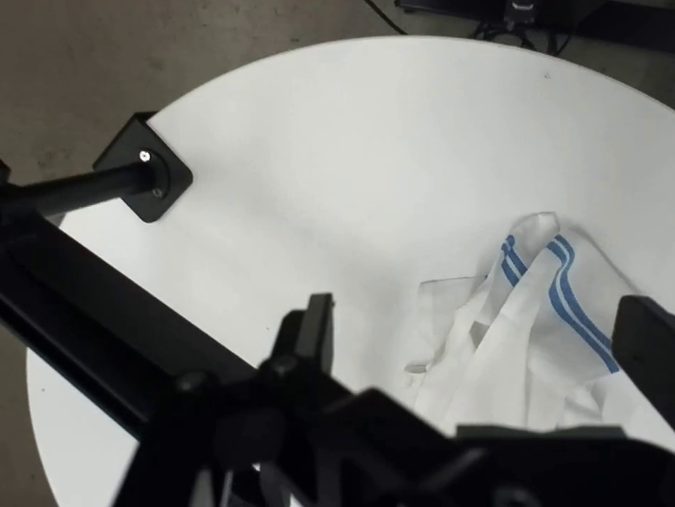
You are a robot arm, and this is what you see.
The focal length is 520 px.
the spot at pixel (38,439) z distance from camera ... 70.7 cm
the spot at pixel (590,279) distance to camera ... 44.7 cm
the spot at pixel (235,248) depth value ... 56.6 cm
nearer the camera, the spot at pixel (544,427) or the spot at pixel (196,45) ... the spot at pixel (544,427)
camera-to-spot at pixel (623,246) distance ... 45.9 cm
depth at the spot at pixel (280,158) ... 52.6 cm
the spot at pixel (544,427) to the spot at pixel (38,439) straight line ... 63.5 cm
